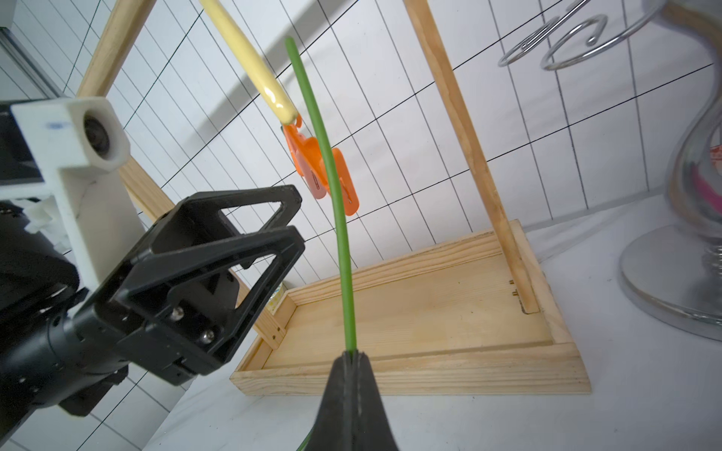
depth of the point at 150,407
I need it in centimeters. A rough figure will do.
66 cm
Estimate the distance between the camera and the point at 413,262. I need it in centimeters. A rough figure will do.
51 cm
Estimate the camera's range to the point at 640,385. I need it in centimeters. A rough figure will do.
23 cm
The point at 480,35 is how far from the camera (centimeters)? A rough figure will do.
38 cm
